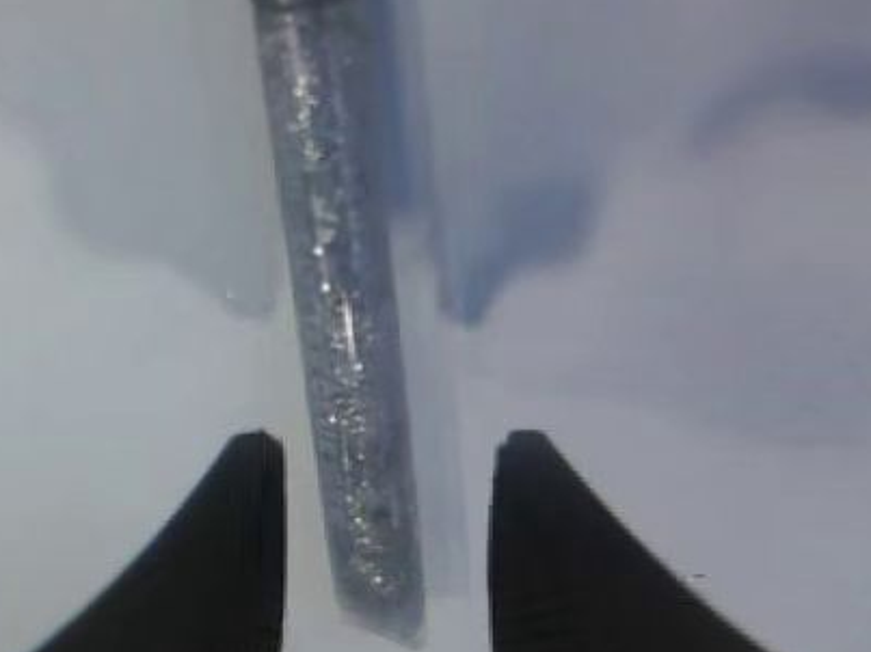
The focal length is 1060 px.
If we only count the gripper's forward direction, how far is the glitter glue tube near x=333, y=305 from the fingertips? 2.8 centimeters ahead.
